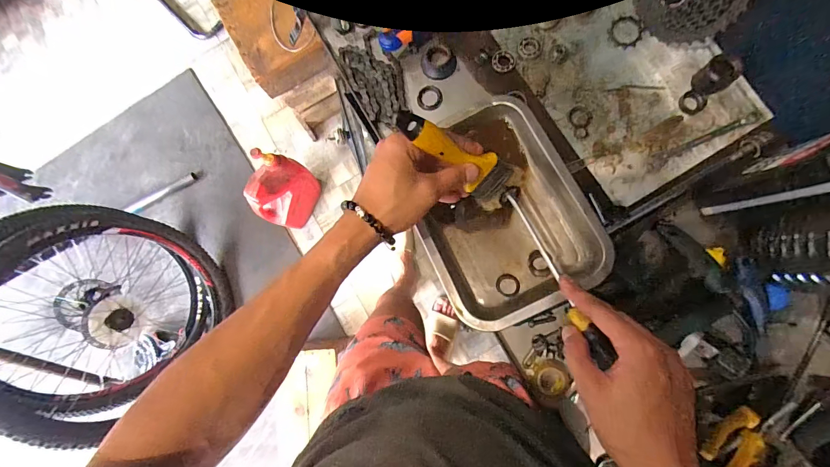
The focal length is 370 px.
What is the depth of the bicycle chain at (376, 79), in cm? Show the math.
Opposite edges: (356, 45), (390, 122)
Actual size ~ 11.5 cm
Apparent size = sqrt((390 - 356)**2 + (122 - 45)**2) = 84 px
Distance = focal length * actual size / apparent size = 370 * 11.5 / 84 = 50.7 cm
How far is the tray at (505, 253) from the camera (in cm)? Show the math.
Opposite edges: (441, 118), (549, 309)
Actual size ~ 26.6 cm
Apparent size = sqrt((549 - 441)**2 + (309 - 118)**2) = 219 px
Distance = focal length * actual size / apparent size = 370 * 26.6 / 219 = 44.9 cm
